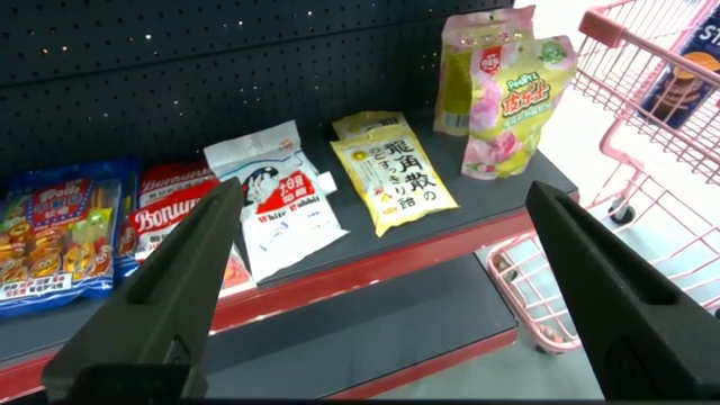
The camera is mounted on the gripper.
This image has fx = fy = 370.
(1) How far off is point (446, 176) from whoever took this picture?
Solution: 58.9 cm
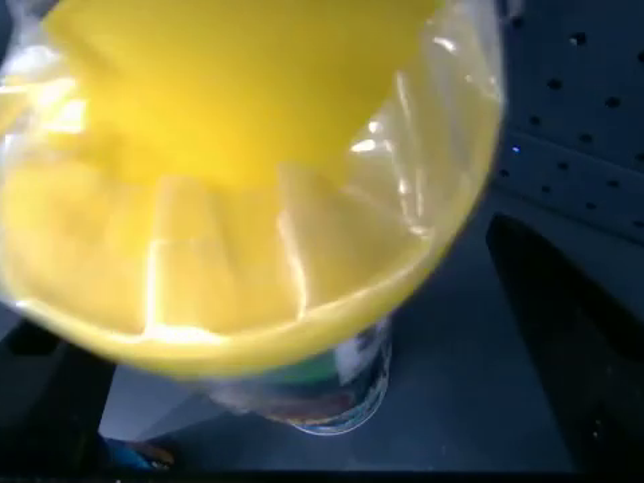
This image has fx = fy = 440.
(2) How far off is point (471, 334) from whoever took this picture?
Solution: 23.5 cm
